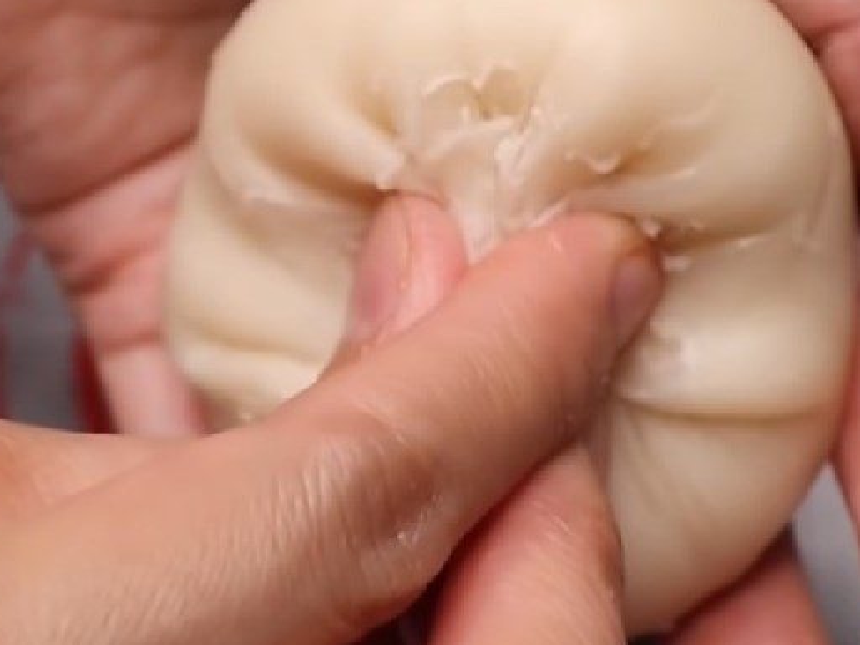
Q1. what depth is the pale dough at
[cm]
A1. 29.6cm

